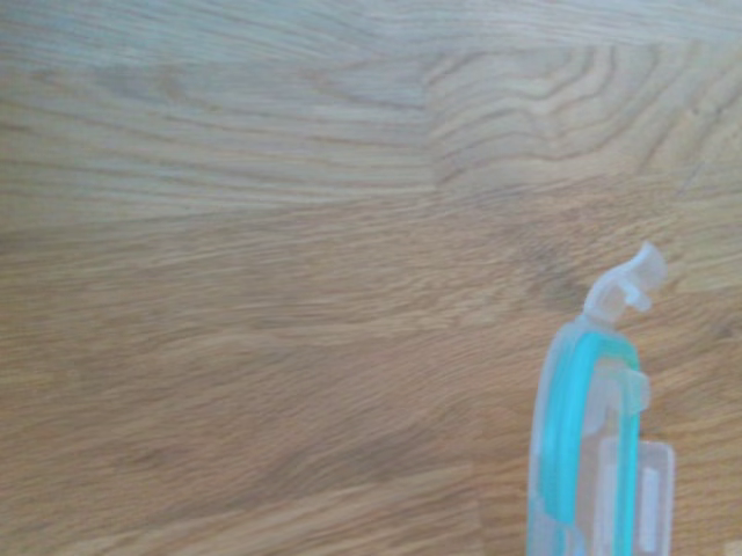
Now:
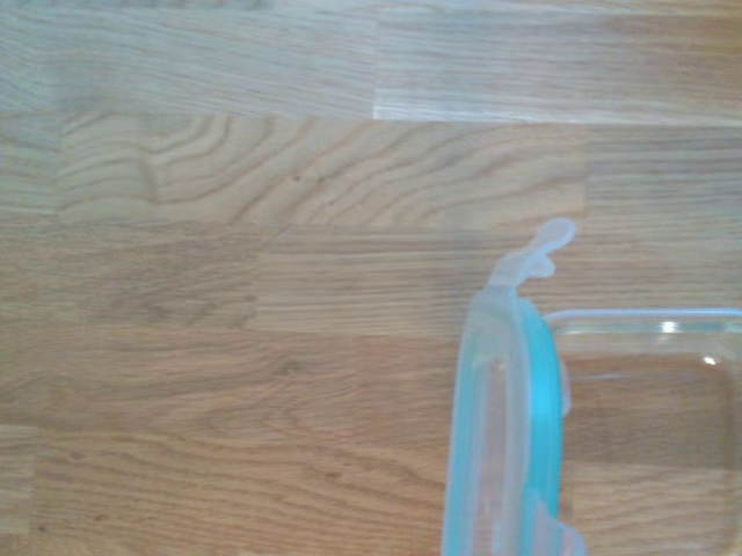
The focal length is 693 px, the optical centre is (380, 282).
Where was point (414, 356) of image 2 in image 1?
out of view
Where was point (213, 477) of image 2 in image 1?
[683, 472]
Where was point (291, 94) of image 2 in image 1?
[670, 16]
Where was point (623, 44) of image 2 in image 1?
out of view
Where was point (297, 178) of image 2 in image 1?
[695, 112]
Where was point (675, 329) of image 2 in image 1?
out of view
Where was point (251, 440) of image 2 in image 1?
[711, 419]
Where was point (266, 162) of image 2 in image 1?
[660, 97]
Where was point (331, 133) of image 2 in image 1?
[717, 58]
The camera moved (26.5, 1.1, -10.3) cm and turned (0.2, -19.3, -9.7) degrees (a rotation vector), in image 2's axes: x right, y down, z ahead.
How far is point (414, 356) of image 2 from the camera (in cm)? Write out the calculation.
Same point in image 1: out of view, so can't triangulate
Depth ≈ 32.1 cm
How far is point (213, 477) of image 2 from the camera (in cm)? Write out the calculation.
Same point in image 1: (683, 472)
Lens distortion: small
Corrected for the turn = (683, 472) rotated by (-0.2, 19.3, 9.7) degrees = (972, 603)
Shift in x = 972 - 213 = 759 px
Pixels from centre = 972 - 380 = 592 px
Depth = (focal length × move right - pixels from centre × move ahead) / shift = (693 × 26.5 - 592 × (-10.3)) / 759 = (18364.5 - (-6097.6)) / 759 = 24462.1 / 759 = 32.2 cm
